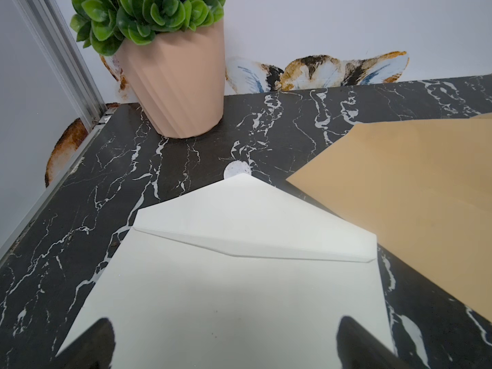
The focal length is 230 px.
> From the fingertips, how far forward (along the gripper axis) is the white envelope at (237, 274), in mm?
I'd say 75 millimetres.
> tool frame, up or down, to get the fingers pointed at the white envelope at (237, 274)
You'd move down.
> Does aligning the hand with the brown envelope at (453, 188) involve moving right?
yep
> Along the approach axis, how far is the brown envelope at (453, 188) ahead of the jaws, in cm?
Still 12.6 centimetres.
